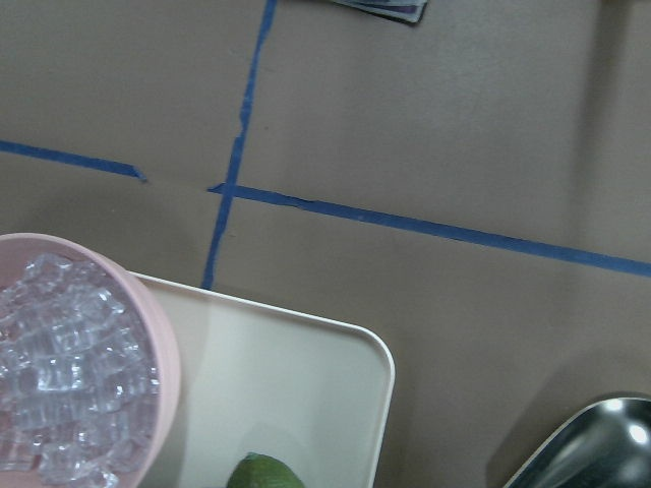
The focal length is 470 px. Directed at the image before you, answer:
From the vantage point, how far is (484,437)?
0.35 meters

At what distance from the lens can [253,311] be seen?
14.88 inches

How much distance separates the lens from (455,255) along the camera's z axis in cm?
36.5

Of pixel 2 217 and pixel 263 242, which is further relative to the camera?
pixel 2 217

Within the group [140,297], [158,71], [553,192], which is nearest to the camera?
[140,297]

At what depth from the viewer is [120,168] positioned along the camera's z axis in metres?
0.41

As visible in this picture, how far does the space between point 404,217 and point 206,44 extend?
0.23m

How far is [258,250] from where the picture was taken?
1.264ft

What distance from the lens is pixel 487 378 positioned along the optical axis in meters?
0.35

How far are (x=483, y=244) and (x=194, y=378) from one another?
25.1 centimetres

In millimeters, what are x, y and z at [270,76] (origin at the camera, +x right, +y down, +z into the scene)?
(-48, -140, 398)

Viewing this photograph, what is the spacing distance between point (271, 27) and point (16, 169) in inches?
10.21

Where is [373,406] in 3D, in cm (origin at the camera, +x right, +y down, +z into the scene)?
(3.6, 12.5, 35.8)

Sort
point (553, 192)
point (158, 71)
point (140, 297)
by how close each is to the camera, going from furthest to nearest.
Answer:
point (158, 71)
point (553, 192)
point (140, 297)

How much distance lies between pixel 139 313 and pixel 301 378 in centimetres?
13.3

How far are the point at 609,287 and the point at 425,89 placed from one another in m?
0.21

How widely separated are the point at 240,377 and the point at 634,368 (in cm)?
29.5

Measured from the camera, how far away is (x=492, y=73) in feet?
1.23

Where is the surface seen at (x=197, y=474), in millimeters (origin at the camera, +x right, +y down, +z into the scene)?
(-101, 182, 369)

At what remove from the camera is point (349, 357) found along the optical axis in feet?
1.19

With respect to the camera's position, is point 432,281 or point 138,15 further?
point 138,15

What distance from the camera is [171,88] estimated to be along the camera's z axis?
1.341 ft
